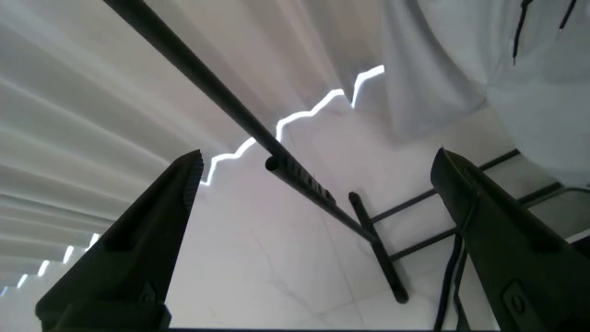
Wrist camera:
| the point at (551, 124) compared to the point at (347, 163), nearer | The point at (551, 124) |
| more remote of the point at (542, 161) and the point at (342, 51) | The point at (342, 51) |
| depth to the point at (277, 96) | 1300 mm |
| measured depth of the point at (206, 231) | 1375 mm |
